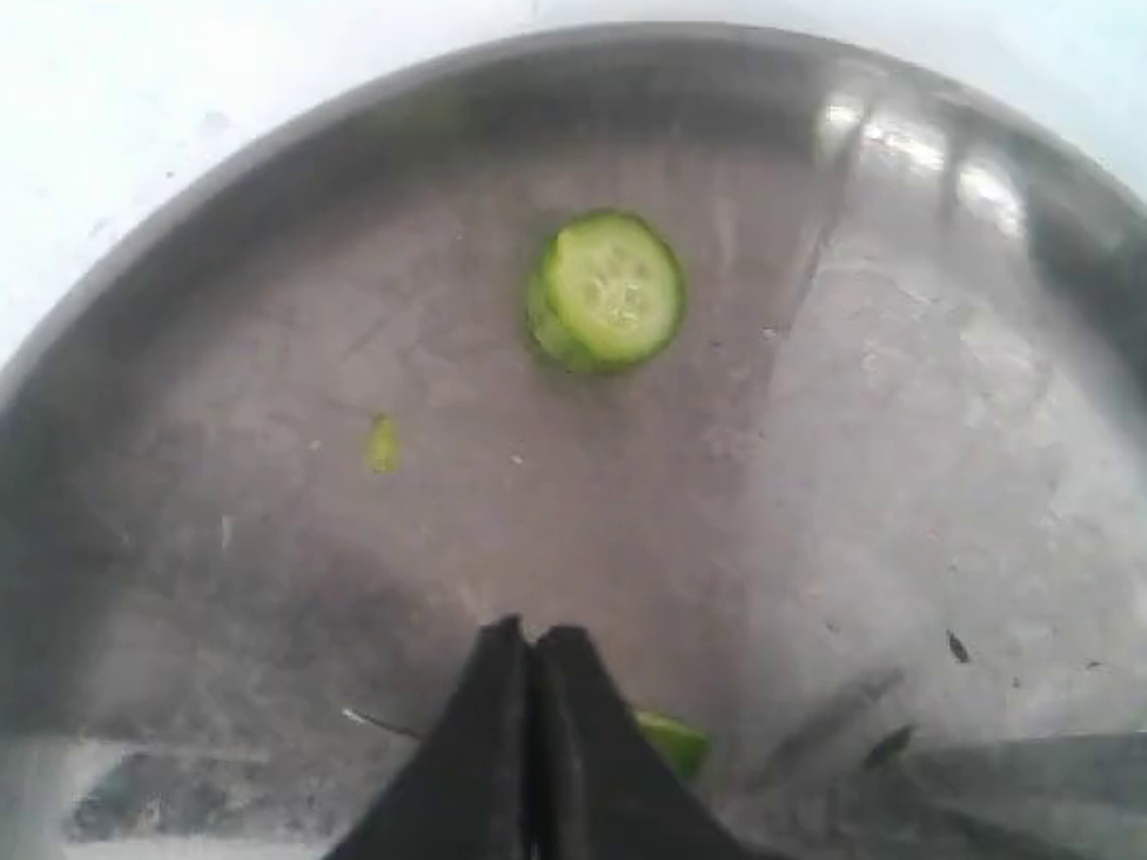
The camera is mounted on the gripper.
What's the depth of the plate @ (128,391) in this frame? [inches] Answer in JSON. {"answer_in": 6.1}
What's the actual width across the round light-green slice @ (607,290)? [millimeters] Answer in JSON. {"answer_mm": 27}
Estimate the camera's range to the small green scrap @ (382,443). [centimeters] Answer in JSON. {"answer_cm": 16.9}
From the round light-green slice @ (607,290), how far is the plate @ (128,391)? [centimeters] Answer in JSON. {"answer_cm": 7.7}
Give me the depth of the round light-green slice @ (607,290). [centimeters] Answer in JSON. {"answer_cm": 17.1}
